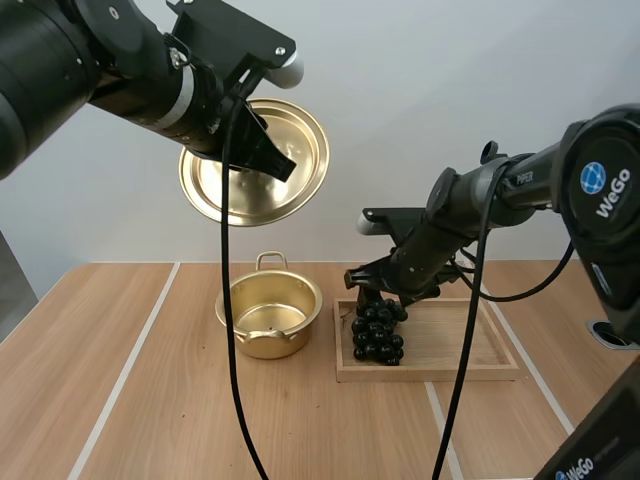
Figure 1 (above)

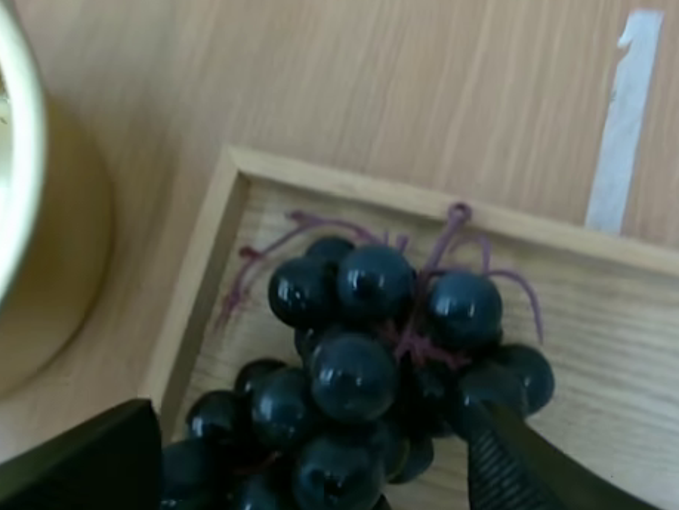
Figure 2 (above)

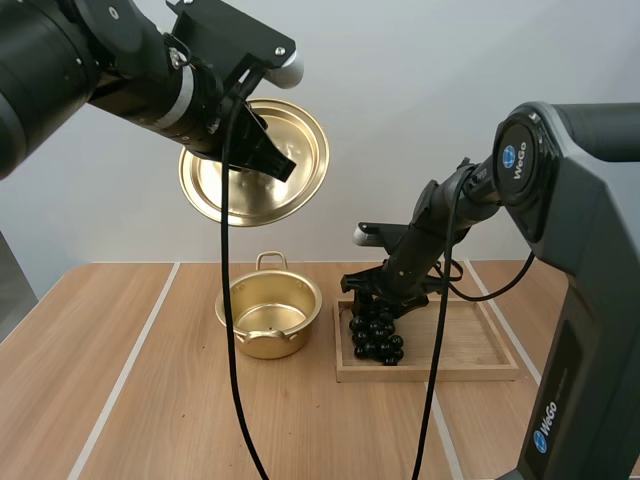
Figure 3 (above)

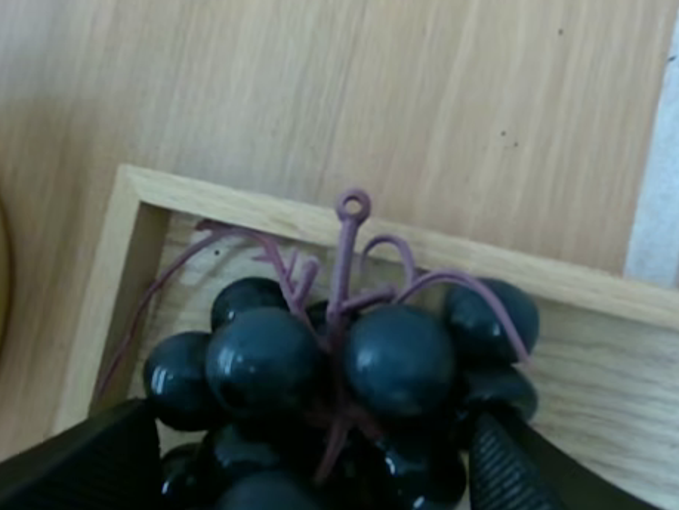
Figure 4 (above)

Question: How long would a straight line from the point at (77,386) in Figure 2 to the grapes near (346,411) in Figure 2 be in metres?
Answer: Approximately 0.131 meters.

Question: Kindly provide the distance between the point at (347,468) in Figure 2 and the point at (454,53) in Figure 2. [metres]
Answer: Approximately 0.157 meters.

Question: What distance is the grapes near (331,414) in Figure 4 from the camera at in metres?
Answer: Approximately 0.109 meters.

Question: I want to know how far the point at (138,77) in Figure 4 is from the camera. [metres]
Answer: Approximately 0.175 meters.

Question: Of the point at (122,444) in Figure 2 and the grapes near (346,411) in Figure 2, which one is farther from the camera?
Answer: The grapes near (346,411) in Figure 2.

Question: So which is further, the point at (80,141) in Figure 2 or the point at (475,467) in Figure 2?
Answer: The point at (80,141) in Figure 2.

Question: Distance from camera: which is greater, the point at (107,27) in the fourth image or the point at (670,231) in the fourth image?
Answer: The point at (107,27) in the fourth image.

